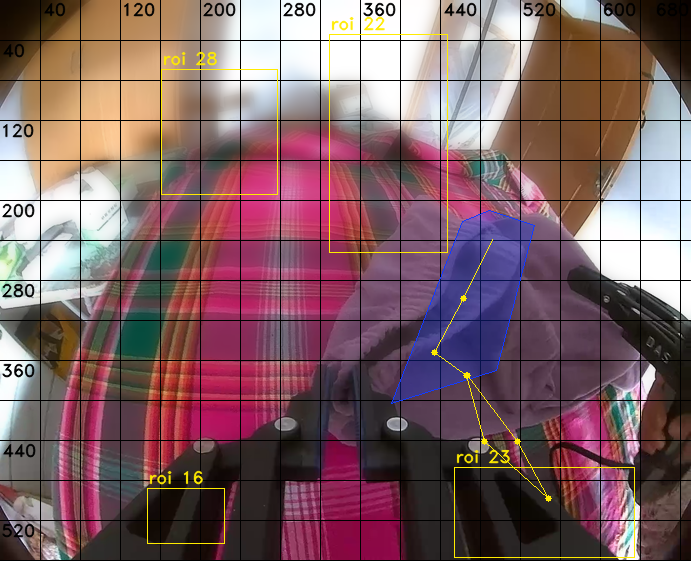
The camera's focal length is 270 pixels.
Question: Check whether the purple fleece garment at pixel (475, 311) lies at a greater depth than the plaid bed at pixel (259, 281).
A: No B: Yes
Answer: A

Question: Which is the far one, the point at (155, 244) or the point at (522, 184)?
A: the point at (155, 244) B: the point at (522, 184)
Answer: B

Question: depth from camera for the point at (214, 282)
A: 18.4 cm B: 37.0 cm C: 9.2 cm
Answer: A

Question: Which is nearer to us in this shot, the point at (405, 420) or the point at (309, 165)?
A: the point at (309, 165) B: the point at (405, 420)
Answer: B

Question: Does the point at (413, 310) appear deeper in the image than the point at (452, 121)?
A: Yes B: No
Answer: B

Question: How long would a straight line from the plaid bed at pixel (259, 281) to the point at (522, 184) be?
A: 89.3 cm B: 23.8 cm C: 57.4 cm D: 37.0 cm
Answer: C

